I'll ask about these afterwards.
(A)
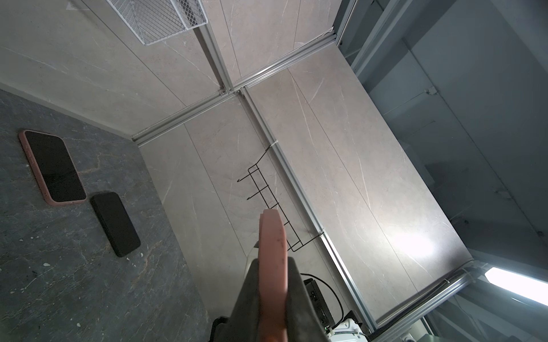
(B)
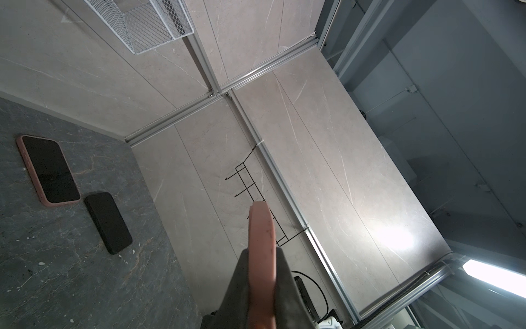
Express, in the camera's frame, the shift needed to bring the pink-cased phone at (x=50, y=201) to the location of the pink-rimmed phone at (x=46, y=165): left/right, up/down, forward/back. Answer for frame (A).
3.2 centimetres left / 6.1 centimetres up / 2.1 centimetres forward.
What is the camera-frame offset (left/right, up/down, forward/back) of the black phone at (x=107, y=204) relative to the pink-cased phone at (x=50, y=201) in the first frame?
1.0 centimetres right / 2.8 centimetres down / 11.1 centimetres forward.
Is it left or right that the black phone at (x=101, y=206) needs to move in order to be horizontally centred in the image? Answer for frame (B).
Right.
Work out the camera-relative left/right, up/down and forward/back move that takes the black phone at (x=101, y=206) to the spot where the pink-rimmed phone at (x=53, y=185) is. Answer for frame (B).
2.8 centimetres left / 6.1 centimetres up / 8.3 centimetres back.
